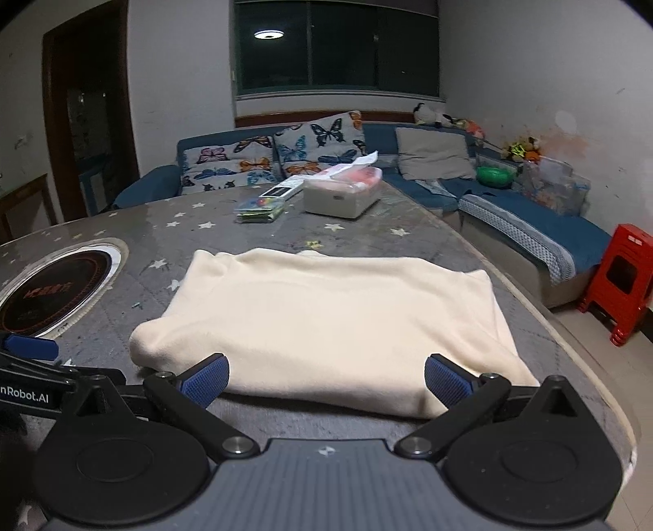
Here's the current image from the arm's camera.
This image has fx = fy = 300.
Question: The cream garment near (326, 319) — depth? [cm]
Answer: 20.9 cm

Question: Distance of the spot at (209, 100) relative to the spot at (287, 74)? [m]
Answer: 0.966 m

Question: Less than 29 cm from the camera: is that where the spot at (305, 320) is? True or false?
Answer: true

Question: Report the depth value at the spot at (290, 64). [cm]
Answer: 226.0 cm

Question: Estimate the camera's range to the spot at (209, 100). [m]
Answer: 1.753 m

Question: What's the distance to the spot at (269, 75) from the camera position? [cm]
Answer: 227.7 cm

